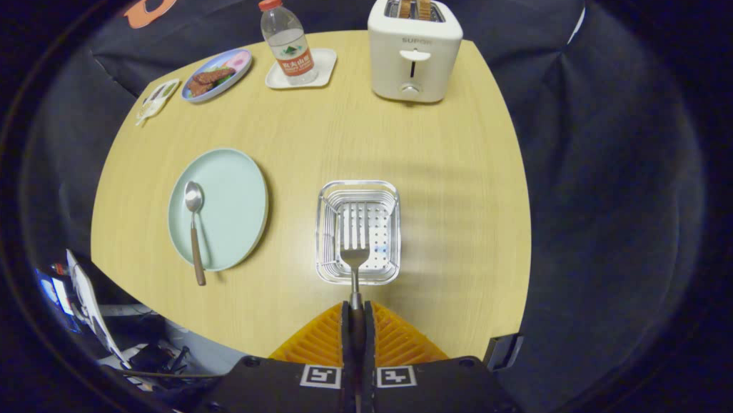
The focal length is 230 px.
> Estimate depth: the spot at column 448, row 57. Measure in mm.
224 mm
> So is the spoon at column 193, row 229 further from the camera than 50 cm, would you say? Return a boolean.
False
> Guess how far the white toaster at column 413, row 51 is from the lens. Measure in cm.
22.0 cm
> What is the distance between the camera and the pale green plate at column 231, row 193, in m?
0.309 m
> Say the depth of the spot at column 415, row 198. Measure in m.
0.306 m
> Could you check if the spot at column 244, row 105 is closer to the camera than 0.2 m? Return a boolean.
False
